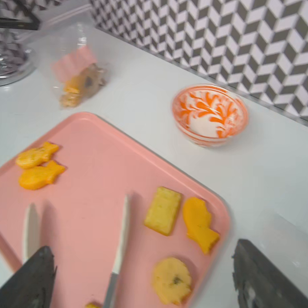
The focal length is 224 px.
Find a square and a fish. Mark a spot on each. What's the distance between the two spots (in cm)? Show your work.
Square: at (162, 210), depth ≈ 29.6 cm
Fish: at (199, 228), depth ≈ 27.9 cm
Gap across the image ≈ 4.4 cm
Depth gap = 29.6 - 27.9 = 1.7 cm
Straight-line distance = √(gap across the image² + depth gap²) = √(4.4² + 1.7²) = 4.7 cm
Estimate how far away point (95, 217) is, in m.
0.302
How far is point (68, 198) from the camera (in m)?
0.322
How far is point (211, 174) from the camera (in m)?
0.345
